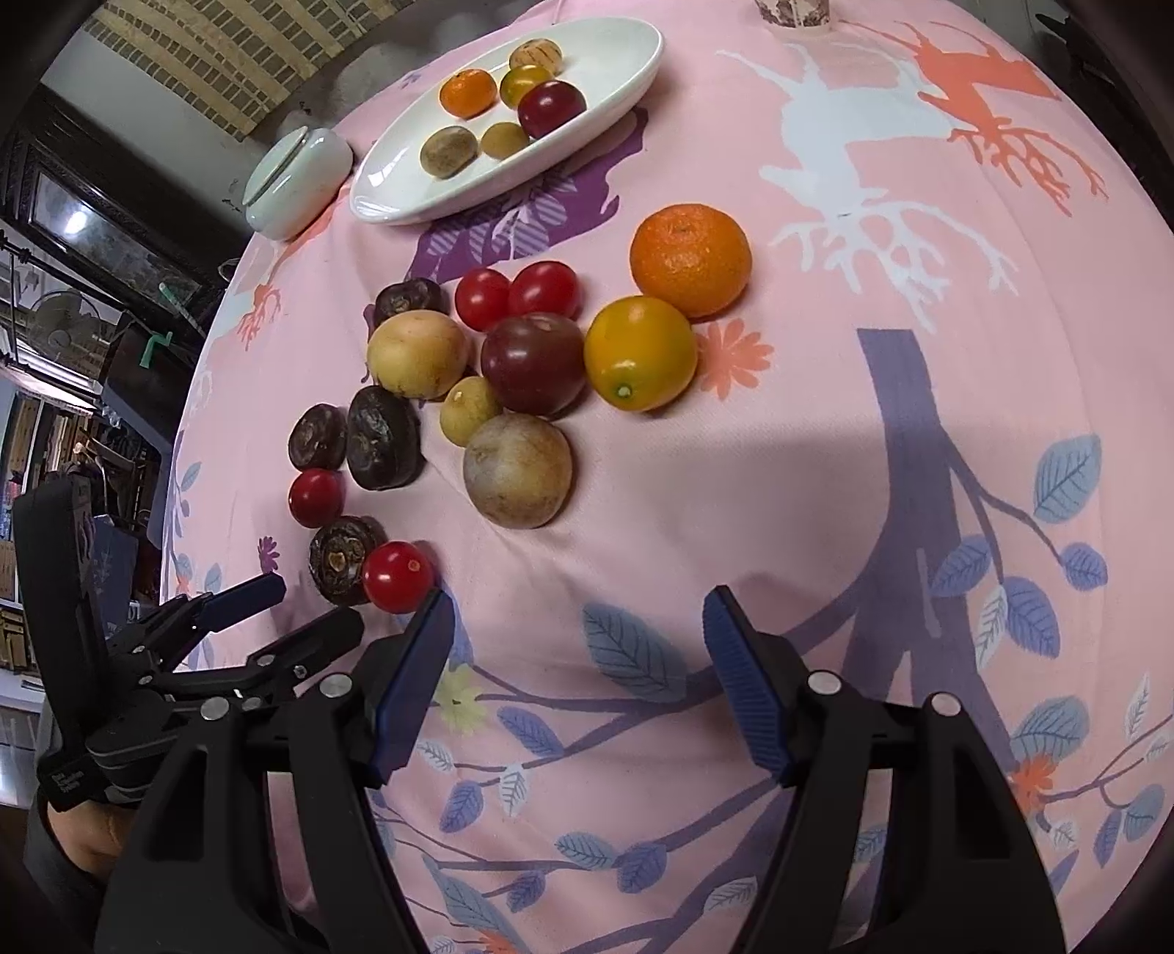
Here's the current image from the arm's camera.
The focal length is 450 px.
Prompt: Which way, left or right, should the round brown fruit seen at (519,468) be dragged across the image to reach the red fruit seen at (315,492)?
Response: Left

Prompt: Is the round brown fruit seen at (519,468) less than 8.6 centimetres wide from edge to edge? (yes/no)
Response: Yes

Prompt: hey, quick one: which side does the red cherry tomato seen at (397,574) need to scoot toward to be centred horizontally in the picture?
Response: Right

